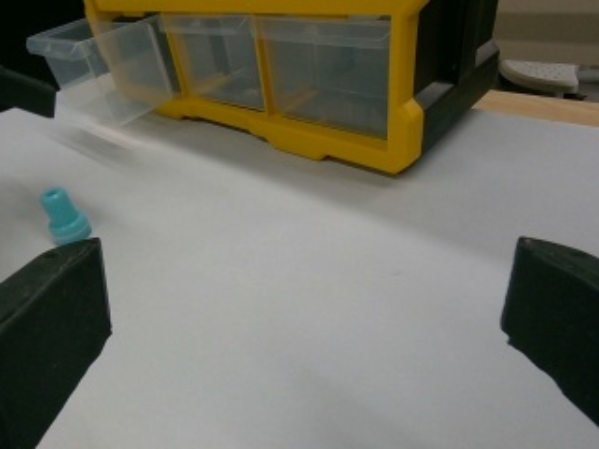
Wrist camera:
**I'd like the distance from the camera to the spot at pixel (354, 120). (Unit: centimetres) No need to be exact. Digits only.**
30

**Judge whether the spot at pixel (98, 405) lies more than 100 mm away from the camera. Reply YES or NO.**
YES

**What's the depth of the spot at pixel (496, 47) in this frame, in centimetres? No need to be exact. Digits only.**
36

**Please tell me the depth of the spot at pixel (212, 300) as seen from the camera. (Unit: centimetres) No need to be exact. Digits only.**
22

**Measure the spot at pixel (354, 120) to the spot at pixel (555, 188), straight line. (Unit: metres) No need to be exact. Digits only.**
0.14

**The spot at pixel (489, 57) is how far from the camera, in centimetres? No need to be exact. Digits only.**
35

